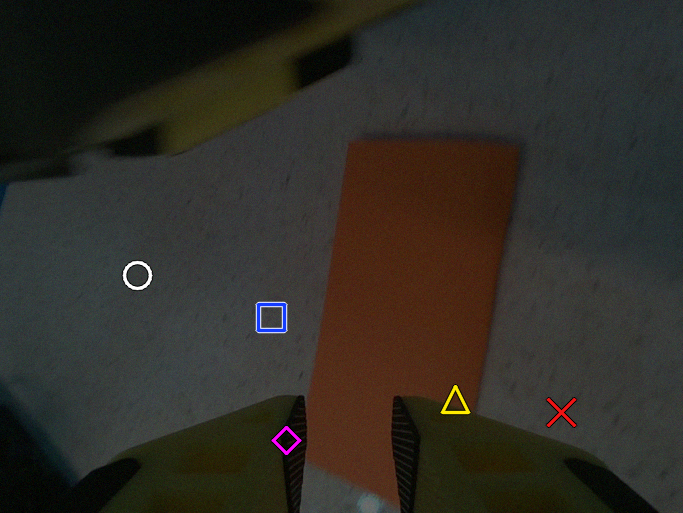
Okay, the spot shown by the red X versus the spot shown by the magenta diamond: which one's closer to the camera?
The spot shown by the magenta diamond.
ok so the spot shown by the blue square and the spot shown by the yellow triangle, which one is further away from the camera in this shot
The spot shown by the blue square.
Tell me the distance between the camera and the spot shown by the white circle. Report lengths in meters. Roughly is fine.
0.34 m.
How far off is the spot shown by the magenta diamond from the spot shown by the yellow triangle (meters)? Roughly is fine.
0.15 m.
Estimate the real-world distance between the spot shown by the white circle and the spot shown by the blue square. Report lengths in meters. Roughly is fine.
0.15 m.
